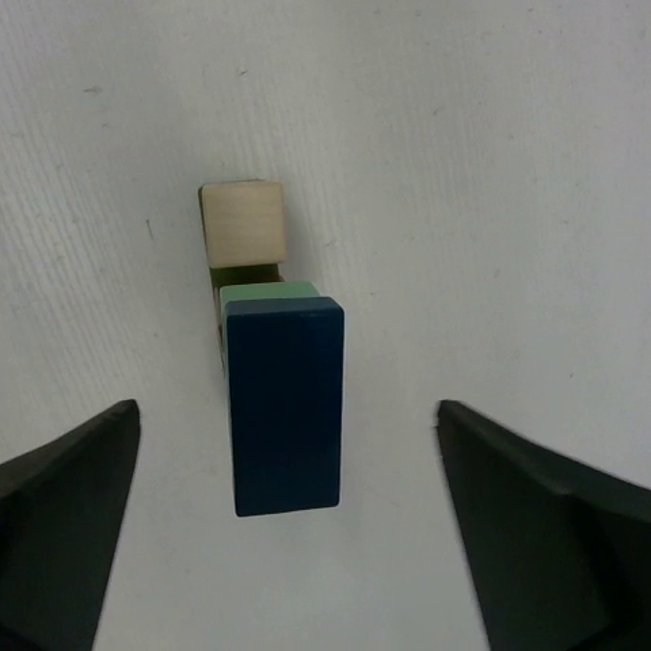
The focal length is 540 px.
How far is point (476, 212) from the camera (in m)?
0.264
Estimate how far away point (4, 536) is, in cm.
7.7
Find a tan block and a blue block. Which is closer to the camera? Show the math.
Tan block: pixel (243, 213), depth ~ 19.2 cm
Blue block: pixel (285, 342), depth ~ 14.3 cm
Depths: 14.3 < 19.2
Closer: blue block
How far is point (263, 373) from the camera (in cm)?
14.5
